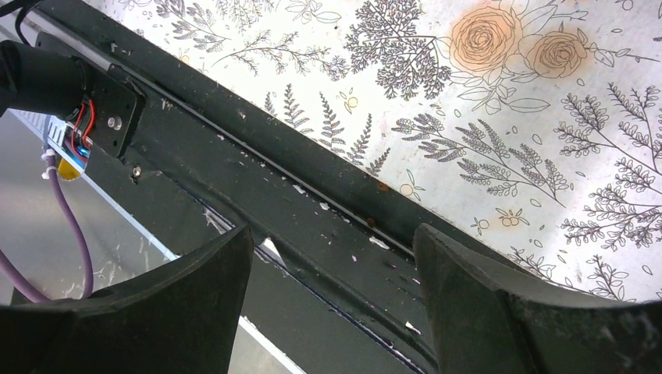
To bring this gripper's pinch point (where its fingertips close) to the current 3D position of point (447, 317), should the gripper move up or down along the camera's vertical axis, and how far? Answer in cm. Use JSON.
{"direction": "down", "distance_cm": 2.2}

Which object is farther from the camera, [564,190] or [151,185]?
[151,185]

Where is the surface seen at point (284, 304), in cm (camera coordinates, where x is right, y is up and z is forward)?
(-3.9, -8.8, 26.1)

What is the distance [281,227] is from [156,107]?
0.587 ft

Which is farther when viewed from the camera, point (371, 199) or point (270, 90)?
point (270, 90)

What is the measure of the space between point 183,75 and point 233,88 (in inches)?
2.74

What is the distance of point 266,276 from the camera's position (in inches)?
10.56

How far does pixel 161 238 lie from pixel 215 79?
15.6cm

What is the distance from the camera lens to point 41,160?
0.406m

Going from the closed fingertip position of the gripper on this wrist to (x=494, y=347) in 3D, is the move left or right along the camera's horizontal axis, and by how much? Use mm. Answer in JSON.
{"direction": "right", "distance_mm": 37}

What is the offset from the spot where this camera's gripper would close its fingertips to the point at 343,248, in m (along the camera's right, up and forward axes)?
(0.008, -0.023, 0.094)

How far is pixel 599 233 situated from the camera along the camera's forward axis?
7.14 inches

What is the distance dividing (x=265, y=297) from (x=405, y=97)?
18.5 cm

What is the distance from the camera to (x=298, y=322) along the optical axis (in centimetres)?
25.6

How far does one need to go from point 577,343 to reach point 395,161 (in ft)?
0.596

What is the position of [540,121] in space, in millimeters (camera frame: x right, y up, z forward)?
(119, 40, 193)

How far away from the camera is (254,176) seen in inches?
10.84

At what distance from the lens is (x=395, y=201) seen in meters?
0.233

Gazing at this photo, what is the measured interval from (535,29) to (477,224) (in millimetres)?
119

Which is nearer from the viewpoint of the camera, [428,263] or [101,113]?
[428,263]

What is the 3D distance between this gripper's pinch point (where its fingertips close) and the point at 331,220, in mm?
98

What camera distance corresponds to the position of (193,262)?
0.099m

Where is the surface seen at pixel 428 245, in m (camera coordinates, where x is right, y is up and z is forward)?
(0.036, -0.021, 0.128)

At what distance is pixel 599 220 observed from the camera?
0.182 m

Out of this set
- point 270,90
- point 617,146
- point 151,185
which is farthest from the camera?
point 151,185

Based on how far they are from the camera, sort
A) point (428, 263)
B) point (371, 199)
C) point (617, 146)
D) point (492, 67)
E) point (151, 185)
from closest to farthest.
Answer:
point (428, 263)
point (617, 146)
point (492, 67)
point (371, 199)
point (151, 185)

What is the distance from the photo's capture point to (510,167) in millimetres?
199
